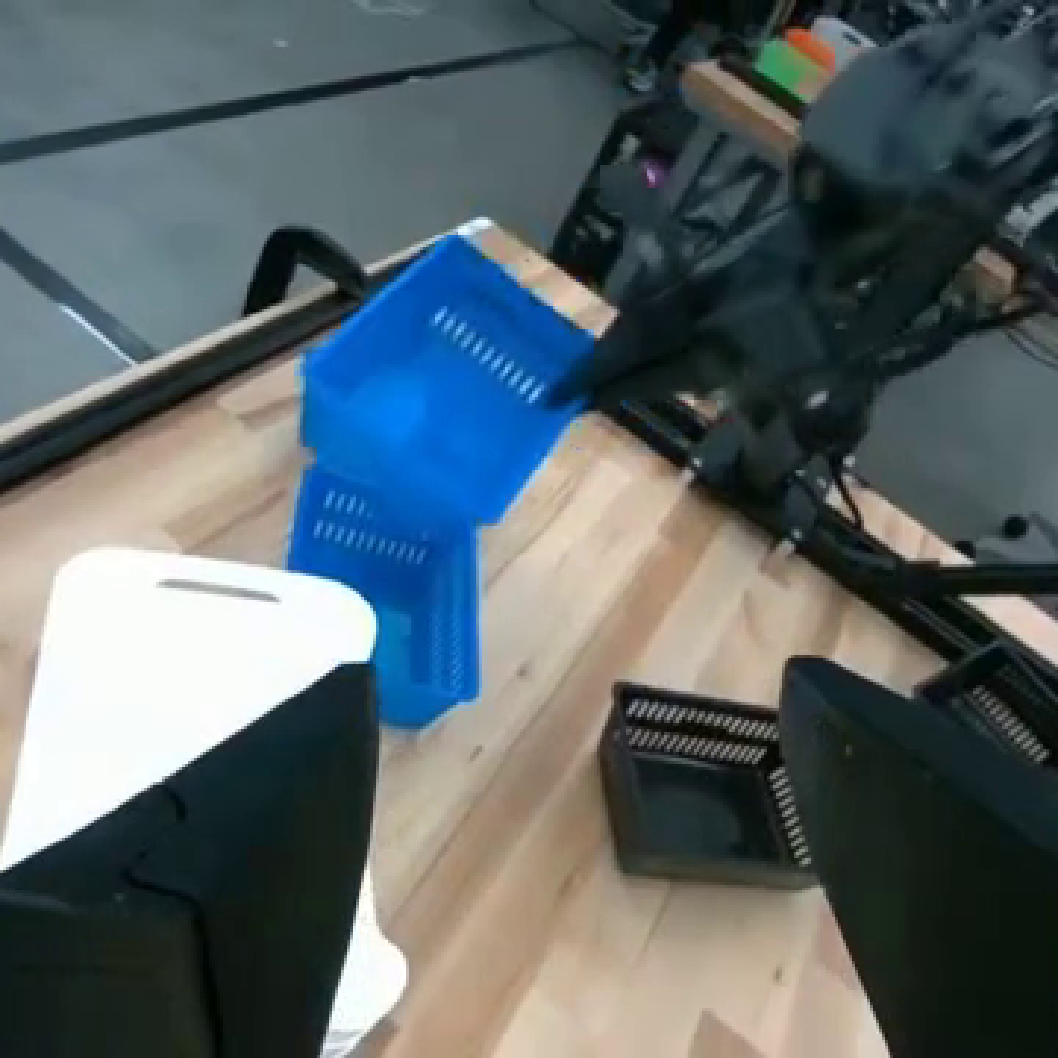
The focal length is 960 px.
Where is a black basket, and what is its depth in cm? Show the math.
Location: (700, 797)
Edge pixels: (701, 880), (718, 702)
Size in pixels = √((718 − 701)² + (880 − 702)²) = 179 px
True size ≈ 11.5 cm
Distance = focal length × true size / size in pixels = 960 × 11.5 / 179 = 61.7 cm
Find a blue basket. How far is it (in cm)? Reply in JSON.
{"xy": [407, 568], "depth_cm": 60.6}
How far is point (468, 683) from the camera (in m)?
0.539
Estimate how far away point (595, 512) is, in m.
0.780
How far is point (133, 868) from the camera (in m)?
0.061
